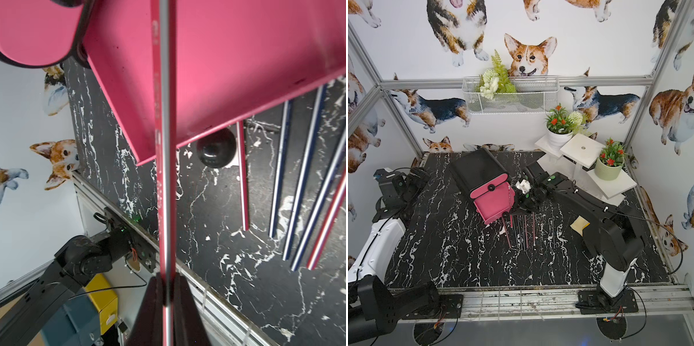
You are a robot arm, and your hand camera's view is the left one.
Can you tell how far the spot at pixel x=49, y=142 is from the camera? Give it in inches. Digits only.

22.4

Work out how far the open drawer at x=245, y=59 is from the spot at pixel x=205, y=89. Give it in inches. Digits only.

1.4

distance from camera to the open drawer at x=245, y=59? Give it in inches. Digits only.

5.2

